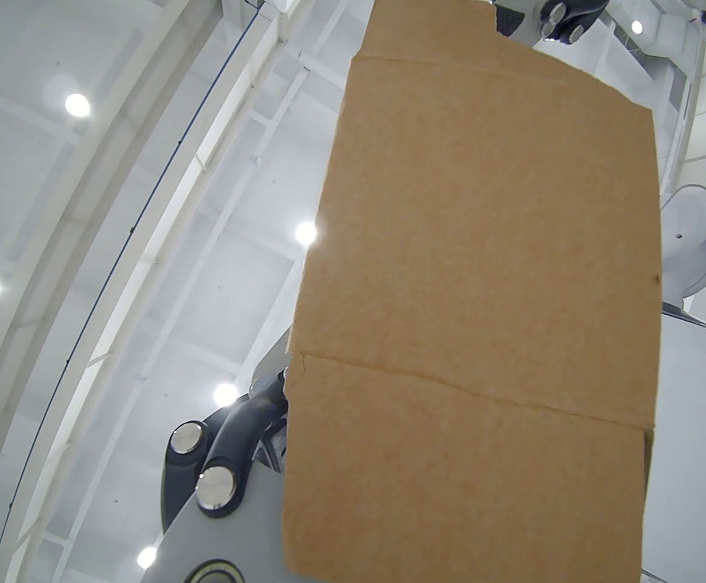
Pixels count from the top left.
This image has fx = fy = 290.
<question>Out of the surface at (x=45, y=506) and the surface at (x=534, y=26), which is closer in?</question>
<answer>The surface at (x=534, y=26).</answer>
<question>Estimate how far from the lens the surface at (x=64, y=16) is. I need it in m.</question>
<answer>Roughly 2.21 m.</answer>
<question>Need depth of the surface at (x=170, y=177) from the camera. I need it in m.</question>
<answer>Roughly 2.58 m.</answer>
<question>How far away does the surface at (x=110, y=19) sit from the point where this was shot? I need it in m.</question>
<answer>Roughly 2.35 m.</answer>
<question>What distance is the surface at (x=293, y=177) from the camera at? I need it in m.</question>
<answer>Roughly 3.32 m.</answer>
